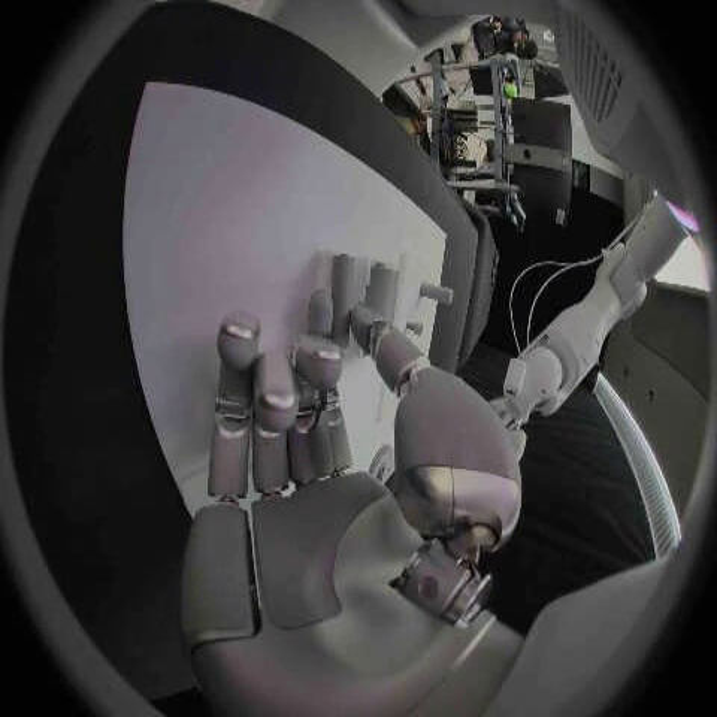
**Question:** Checking: how far is the spot at pixel column 211, row 191 from my camera right now, in cm? Answer in a sentence.
**Answer:** From where the picture was taken, the spot at pixel column 211, row 191 is about 7.2 cm away.

**Question:** The spot at pixel column 209, row 272 is how far from the camera, in cm? Answer in a sentence.
**Answer:** The distance between the lens and the spot at pixel column 209, row 272 is 8.4 cm.

**Question:** How far is the spot at pixel column 384, row 132 from me, looking through this camera, in cm? Answer in a sentence.
**Answer:** In this image, the depth of the spot at pixel column 384, row 132 is roughly 15.2 cm.

**Question:** Could you check if the spot at pixel column 411, row 321 is closer to the camera than 10 cm?
**Answer:** No.

**Question:** What depth would a depth sensor at the camera report for the spot at pixel column 386, row 206, in cm? Answer in a sentence.
**Answer:** The spot at pixel column 386, row 206 is at a depth of 17.7 cm.

**Question:** What's the range from the camera to the spot at pixel column 381, row 193, in cm? Answer in a sentence.
**Answer:** From the viewpoint of this photo, the spot at pixel column 381, row 193 is 16.8 cm away.

**Question:** How far is the spot at pixel column 366, row 153 from where the picture was taken, in cm? Answer in a sentence.
**Answer:** Measured from the camera, the spot at pixel column 366, row 153 is 14.4 cm away.

